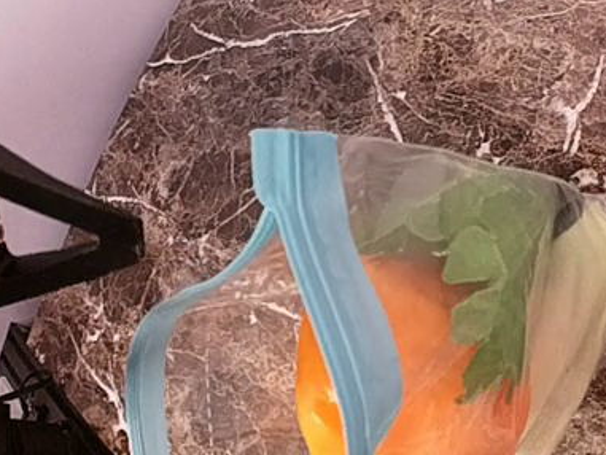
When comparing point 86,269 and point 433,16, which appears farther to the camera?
point 433,16

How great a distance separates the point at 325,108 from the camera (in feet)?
1.32

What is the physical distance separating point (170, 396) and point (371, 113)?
265mm

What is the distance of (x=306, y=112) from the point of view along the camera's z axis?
415 mm

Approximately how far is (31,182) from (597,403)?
10.47 inches

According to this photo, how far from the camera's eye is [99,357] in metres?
0.48

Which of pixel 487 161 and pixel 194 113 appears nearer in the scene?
pixel 487 161

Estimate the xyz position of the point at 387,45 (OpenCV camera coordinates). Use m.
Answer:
(0.062, -0.136, 0.388)

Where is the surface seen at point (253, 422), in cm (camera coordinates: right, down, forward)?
(-3.5, 13.3, 35.6)

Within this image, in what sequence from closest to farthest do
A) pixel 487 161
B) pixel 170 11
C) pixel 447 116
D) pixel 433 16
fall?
1. pixel 487 161
2. pixel 447 116
3. pixel 433 16
4. pixel 170 11

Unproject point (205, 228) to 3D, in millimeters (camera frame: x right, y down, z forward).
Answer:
(-79, 1, 441)

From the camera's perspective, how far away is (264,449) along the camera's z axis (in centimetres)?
34.4

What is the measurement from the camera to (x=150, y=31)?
63.0 cm

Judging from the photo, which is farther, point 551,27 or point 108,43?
point 108,43

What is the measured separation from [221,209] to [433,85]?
0.633 feet

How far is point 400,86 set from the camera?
370 millimetres

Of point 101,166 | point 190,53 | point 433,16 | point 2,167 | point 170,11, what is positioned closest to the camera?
point 2,167

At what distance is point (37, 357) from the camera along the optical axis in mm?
549

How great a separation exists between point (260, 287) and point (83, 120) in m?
0.35

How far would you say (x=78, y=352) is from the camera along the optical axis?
0.50 metres

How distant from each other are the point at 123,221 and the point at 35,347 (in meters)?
0.49

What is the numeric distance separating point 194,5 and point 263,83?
0.19 meters

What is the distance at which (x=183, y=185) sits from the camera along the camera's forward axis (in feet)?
1.56
